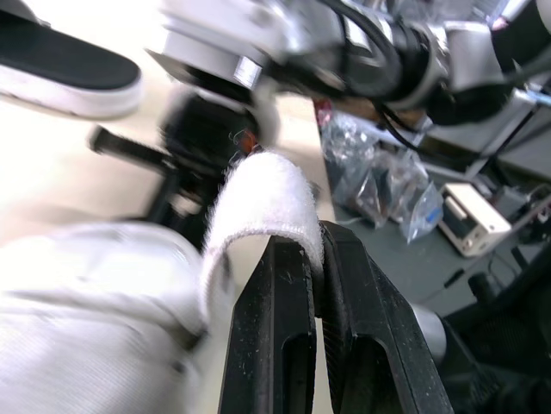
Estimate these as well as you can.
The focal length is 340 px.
Prompt: Find the real distance, not the image one, between the surface at (299, 260) and the surface at (204, 89). Report lengths in centimeters.
Response: 12.1

Prompt: If you measured straight from the surface at (349, 290) to the surface at (219, 158) with a ruler, what would you get? Report lengths in centimeters.
Response: 11.2

Prompt: Which is further into the scene, the surface at (258, 128) or the surface at (299, 260)?
Response: surface at (258, 128)

Prompt: Need depth of the surface at (204, 89) from the camera. Report lengths in centimeters.
Response: 16.2

Prompt: What's the range from the camera to the surface at (349, 290)? Report lengths in centimeters.
Response: 6.5

Prompt: Estimate the distance from the camera to the surface at (499, 395). Report lengths in centimeters.
Response: 27.0

